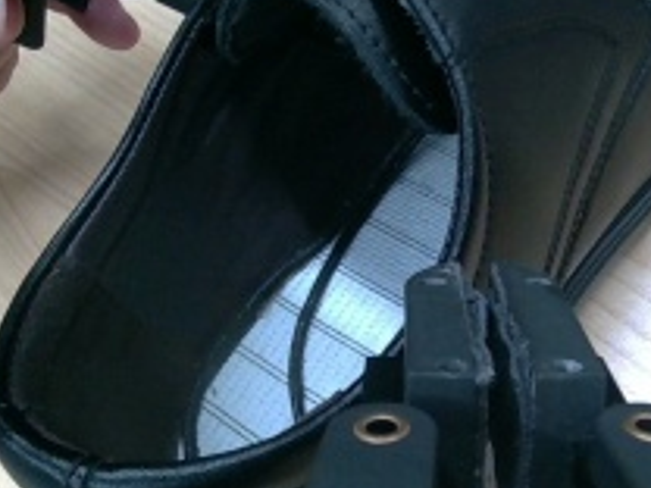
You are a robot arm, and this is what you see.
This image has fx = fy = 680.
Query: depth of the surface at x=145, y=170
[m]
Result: Around 0.171 m.
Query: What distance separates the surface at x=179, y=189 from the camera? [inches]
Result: Around 7.0 in.
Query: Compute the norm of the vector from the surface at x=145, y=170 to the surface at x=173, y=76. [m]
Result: Around 0.023 m.
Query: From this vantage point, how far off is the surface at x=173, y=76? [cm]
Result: Around 16.6 cm.
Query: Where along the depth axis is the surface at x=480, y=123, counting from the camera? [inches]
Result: Around 4.1 in.
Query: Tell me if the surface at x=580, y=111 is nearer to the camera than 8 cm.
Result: No.
